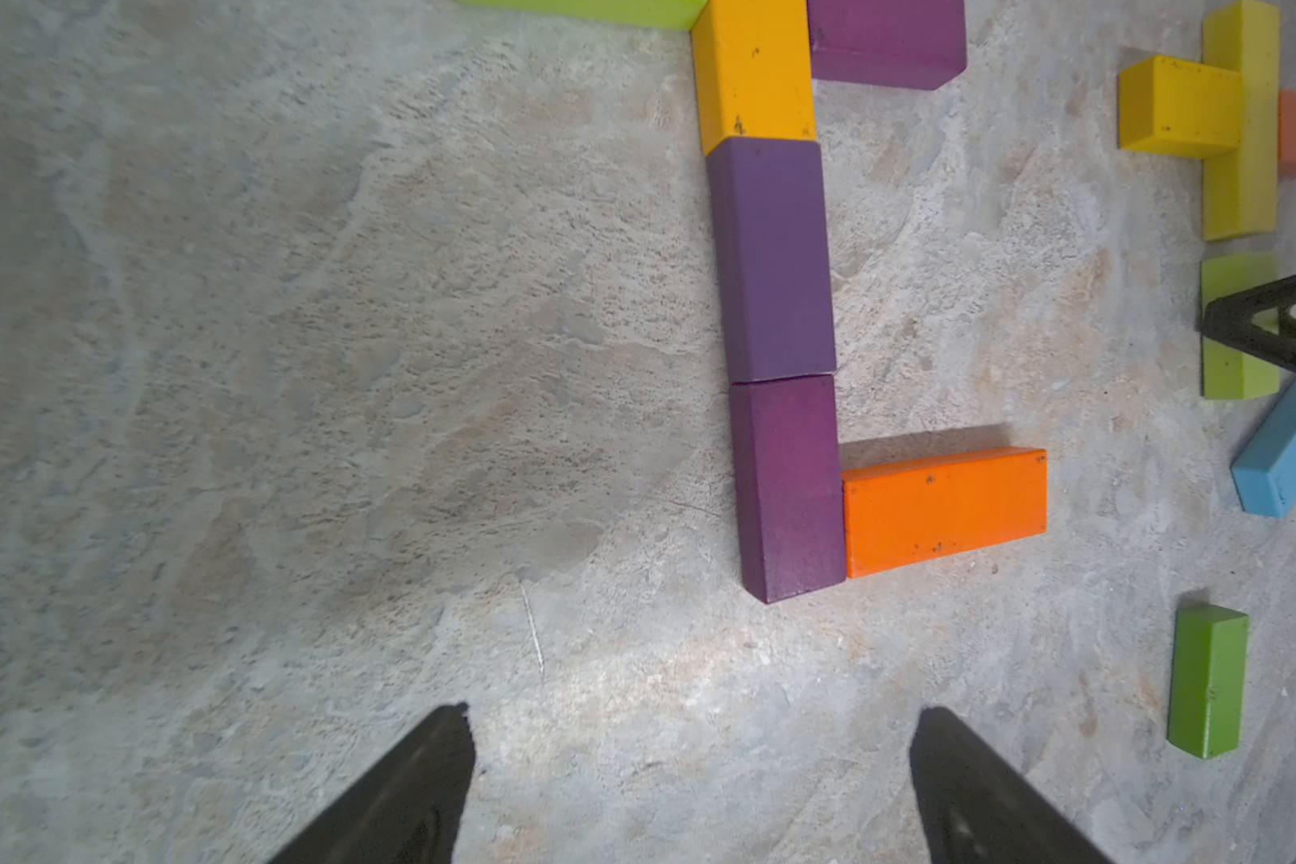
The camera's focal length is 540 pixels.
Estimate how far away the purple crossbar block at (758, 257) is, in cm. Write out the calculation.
Physical size: about 3.1 cm
Edge pixels: (718, 262), (827, 251)
Size in pixels = sqrt((827 - 718)^2 + (262 - 251)^2) = 110 px
Distance from the camera = focal length * physical size / size in pixels = 540 * 3.1 / 110 = 15.2 cm
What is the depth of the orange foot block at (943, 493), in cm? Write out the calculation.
Physical size: about 3.0 cm
Edge pixels: (937, 457), (953, 552)
Size in pixels = sqrt((953 - 937)^2 + (552 - 457)^2) = 96 px
Distance from the camera = focal length * physical size / size in pixels = 540 * 3.0 / 96 = 16.9 cm
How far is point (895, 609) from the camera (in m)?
0.18
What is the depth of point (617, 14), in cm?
13.5
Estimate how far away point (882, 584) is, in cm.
18.1
